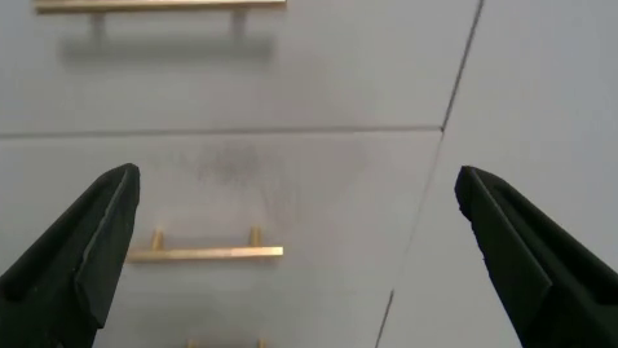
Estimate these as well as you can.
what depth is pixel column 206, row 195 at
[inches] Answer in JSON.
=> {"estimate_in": 15.5}
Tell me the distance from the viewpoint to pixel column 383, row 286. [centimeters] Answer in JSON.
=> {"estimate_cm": 54.5}
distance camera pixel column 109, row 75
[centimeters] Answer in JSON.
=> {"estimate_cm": 29.7}
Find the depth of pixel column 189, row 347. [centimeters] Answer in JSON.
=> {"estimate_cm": 60.5}
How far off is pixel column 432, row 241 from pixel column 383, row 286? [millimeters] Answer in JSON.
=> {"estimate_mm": 98}
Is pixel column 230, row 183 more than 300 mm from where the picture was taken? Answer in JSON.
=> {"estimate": true}
